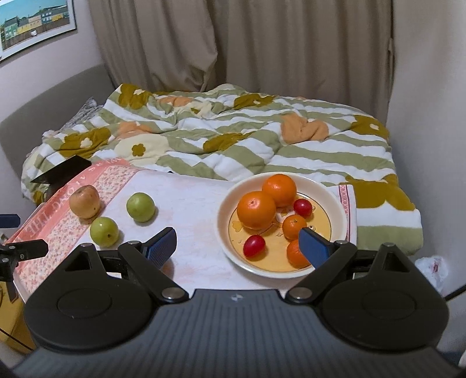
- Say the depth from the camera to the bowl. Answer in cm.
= 32.4
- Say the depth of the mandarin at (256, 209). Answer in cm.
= 30.5
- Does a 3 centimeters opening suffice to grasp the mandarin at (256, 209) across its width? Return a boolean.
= False
